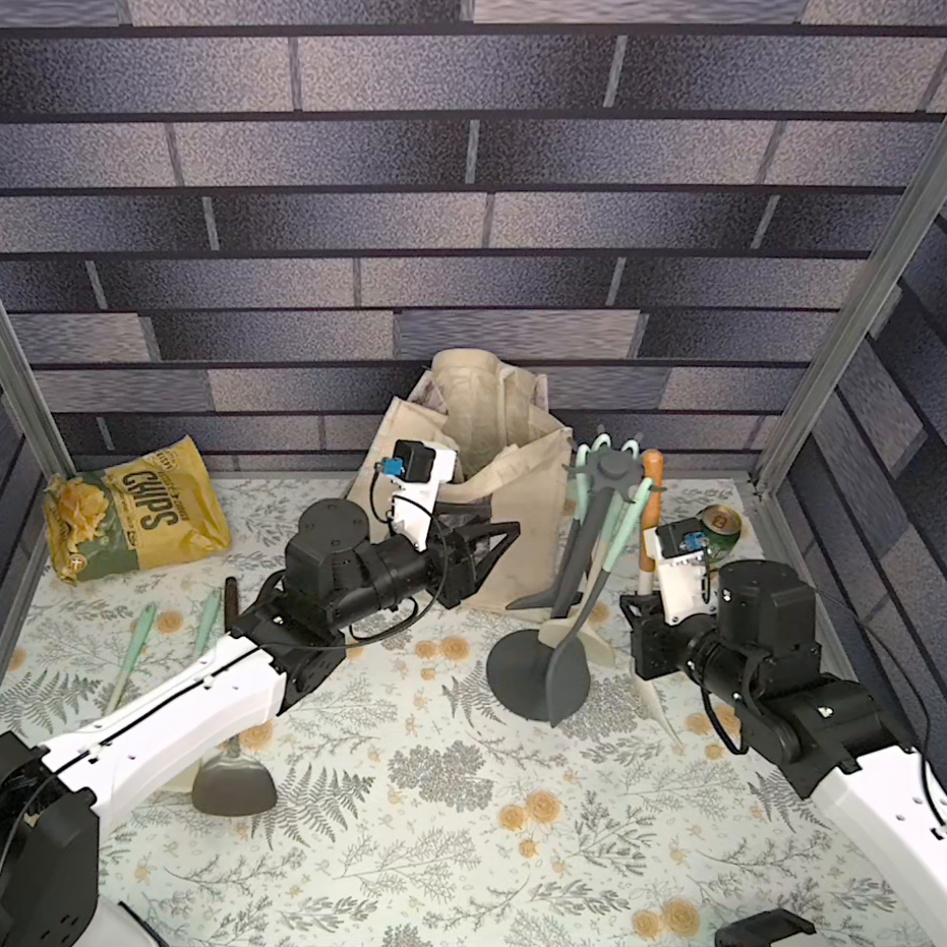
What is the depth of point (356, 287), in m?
1.02
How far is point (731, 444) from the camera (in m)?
1.24
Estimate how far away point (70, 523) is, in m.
1.05
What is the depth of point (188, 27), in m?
0.78
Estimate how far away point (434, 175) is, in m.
0.90
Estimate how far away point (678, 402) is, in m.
1.17
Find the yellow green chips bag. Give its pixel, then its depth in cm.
(164, 505), 109.7 cm
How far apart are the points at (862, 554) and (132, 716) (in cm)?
100.2
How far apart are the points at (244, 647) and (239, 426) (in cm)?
68.1
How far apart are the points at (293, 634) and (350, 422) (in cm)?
64.4
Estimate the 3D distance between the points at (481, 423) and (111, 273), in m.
0.56
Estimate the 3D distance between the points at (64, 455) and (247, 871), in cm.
75.6
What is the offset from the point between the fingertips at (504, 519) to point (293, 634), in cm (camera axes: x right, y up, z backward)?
-19.2, -9.8, 10.9
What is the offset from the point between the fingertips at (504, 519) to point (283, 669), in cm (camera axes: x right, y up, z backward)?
-19.6, -12.2, 14.2
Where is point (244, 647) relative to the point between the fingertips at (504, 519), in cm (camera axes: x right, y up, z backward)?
-22.7, -10.6, 13.5
